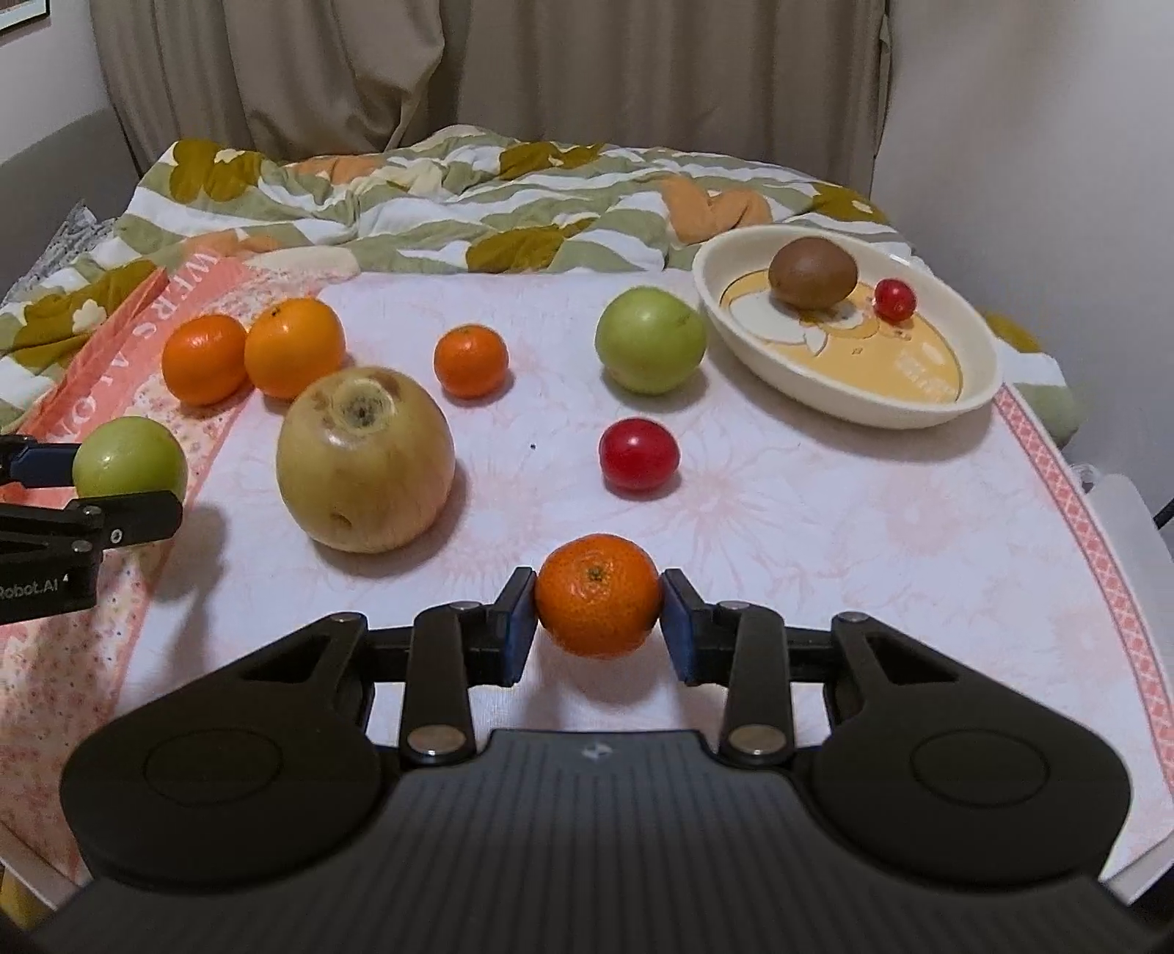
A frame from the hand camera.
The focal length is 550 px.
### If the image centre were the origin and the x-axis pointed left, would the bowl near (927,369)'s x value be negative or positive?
negative

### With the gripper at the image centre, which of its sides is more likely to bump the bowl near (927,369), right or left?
right

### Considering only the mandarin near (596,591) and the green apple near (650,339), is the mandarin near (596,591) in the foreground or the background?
the foreground

